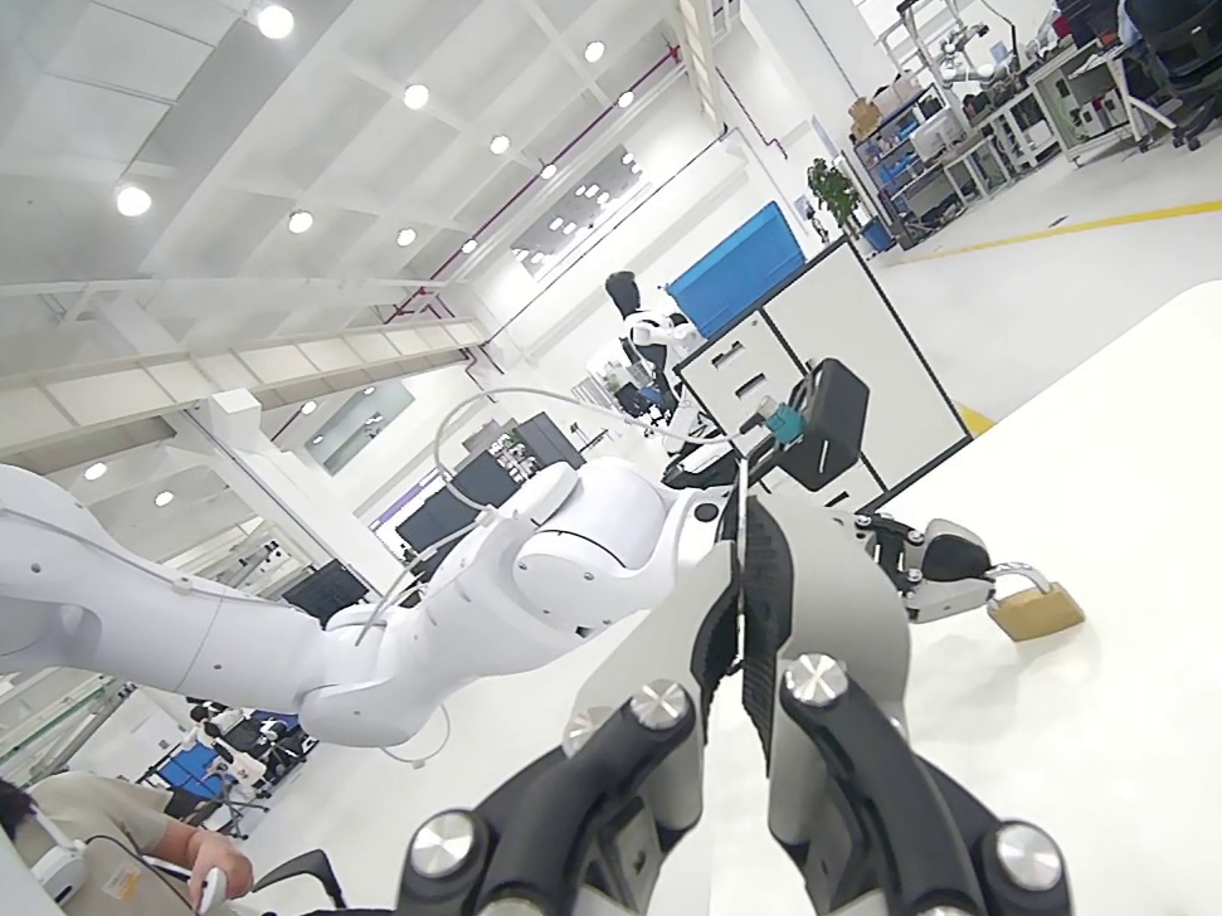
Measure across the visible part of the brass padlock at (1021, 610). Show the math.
Physical size ≈ 4.0 cm
Edge pixels: (1002, 630), (1051, 581)
Size in pixels = √((1051 - 1002)² + (630 - 581)²) = 69 px
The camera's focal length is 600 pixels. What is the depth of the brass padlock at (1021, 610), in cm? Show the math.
Distance = focal length × physical size / size in pixels = 600 × 4.0 / 69 = 34.8 cm
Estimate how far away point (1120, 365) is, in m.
0.523
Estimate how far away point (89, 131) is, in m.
2.647
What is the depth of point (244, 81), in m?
2.967
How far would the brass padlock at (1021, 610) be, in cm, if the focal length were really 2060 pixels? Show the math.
Distance = focal length × physical size / size in pixels = 2060 × 4.0 / 69 = 119.4 cm
